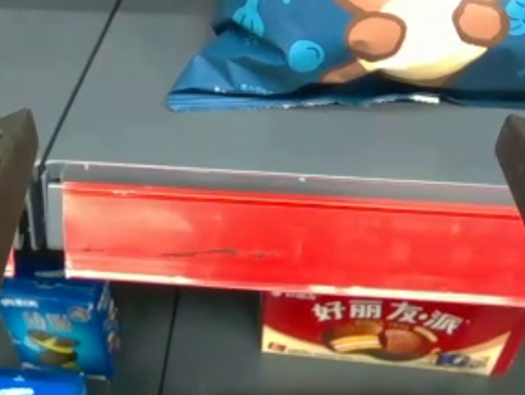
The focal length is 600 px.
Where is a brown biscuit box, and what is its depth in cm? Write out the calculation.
Location: (434, 335)
Endpoints: (263, 324), (521, 342)
Size in pixels = √((521 - 263)² + (342 - 324)²) = 259 px
Real size ≈ 26.7 cm
Distance from the camera = focal length × real size / size in pixels = 600 × 26.7 / 259 = 61.9 cm
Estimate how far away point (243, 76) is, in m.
0.278
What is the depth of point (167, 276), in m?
0.255
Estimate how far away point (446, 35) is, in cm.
25.9
